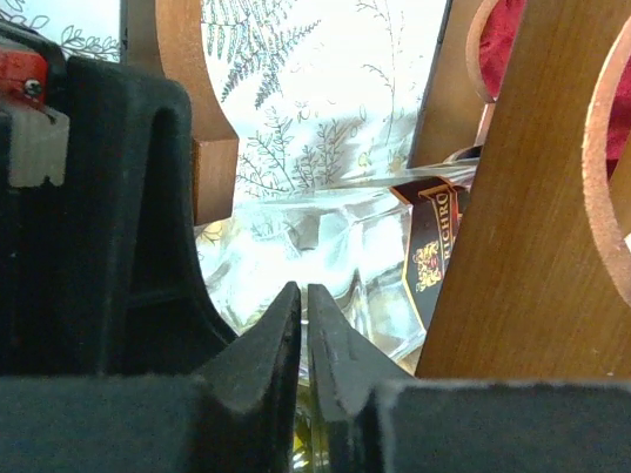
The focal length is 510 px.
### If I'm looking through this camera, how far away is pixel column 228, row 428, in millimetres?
It's roughly 42 millimetres from the lens.

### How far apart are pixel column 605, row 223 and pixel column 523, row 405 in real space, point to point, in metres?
roughly 0.061 metres

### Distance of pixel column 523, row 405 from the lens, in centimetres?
It's roughly 3.3 centimetres from the lens.

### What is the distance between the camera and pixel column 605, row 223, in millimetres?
Maybe 82 millimetres.

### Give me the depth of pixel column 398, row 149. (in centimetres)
Close to 31.8 centimetres.

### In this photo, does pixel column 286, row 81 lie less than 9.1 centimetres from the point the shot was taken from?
No.

